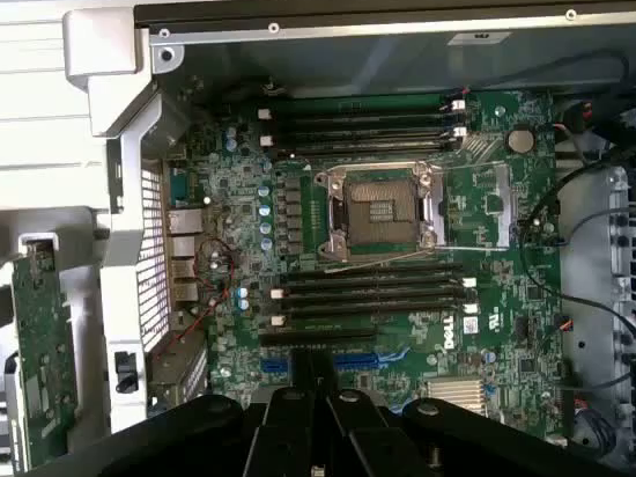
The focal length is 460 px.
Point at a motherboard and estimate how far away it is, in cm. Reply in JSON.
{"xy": [355, 232], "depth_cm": 35.9}
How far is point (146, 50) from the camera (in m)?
0.209
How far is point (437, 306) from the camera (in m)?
0.360
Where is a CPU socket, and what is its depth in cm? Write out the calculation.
Position in the image: (384, 205)
Edge pixels: (328, 213), (439, 208)
Size in pixels = √((439 - 328)² + (213 - 208)²) = 111 px
True size ≈ 8.6 cm
Depth = focal length × true size / size in pixels = 460 × 8.6 / 111 = 35.6 cm
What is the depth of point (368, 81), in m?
0.324
